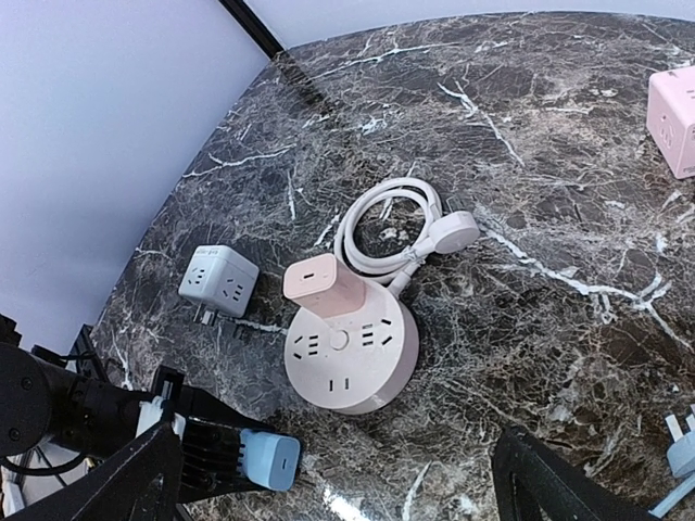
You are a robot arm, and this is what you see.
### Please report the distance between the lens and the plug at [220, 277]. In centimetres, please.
Close to 34.6 centimetres.

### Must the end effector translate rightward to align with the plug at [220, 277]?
No.

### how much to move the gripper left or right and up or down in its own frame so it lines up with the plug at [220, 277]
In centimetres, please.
Move the gripper 11.3 centimetres to the left and 7.5 centimetres down.

